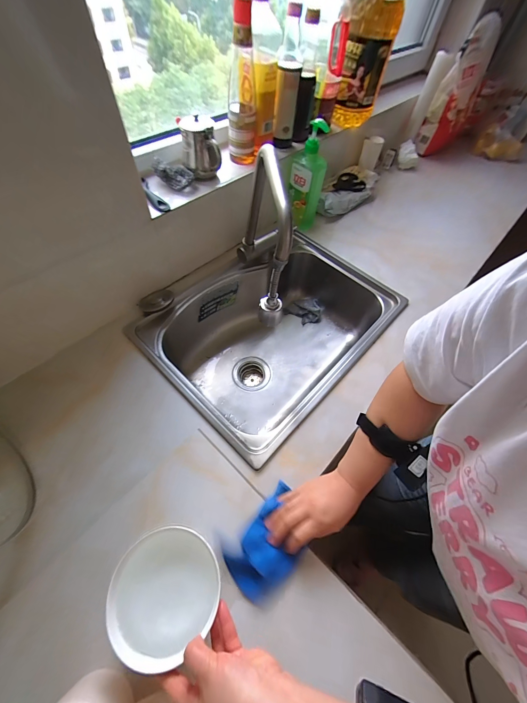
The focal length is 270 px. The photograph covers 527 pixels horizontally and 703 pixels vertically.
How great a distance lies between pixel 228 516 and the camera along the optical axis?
0.438 meters

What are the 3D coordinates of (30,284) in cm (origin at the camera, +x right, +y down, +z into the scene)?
(-46.4, -13.2, 54.6)

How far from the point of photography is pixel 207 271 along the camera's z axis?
75.4 cm

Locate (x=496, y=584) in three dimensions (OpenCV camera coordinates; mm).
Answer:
(195, 195, 229)

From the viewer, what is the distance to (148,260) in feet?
2.114

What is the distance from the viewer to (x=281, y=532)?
407 mm

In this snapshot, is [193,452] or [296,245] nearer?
[193,452]

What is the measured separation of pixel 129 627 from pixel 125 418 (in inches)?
12.12

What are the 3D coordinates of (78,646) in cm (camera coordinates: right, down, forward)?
(-24.5, 39.0, 36.3)

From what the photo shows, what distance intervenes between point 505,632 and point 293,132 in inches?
38.61

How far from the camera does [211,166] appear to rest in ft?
2.066

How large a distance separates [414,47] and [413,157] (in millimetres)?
412

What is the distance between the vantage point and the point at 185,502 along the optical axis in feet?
1.454

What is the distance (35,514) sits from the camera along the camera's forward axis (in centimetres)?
44.1

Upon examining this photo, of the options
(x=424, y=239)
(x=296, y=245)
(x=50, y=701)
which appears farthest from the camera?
(x=424, y=239)

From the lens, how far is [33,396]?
1.791ft

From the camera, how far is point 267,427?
0.733m

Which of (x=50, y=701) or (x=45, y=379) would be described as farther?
(x=45, y=379)

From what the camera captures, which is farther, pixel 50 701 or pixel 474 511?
pixel 50 701

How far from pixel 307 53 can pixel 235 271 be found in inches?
21.95

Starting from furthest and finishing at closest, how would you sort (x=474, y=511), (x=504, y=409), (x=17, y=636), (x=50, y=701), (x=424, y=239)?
(x=424, y=239) → (x=17, y=636) → (x=50, y=701) → (x=474, y=511) → (x=504, y=409)

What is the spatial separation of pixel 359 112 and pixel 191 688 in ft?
4.063

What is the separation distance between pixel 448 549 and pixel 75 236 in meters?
0.773
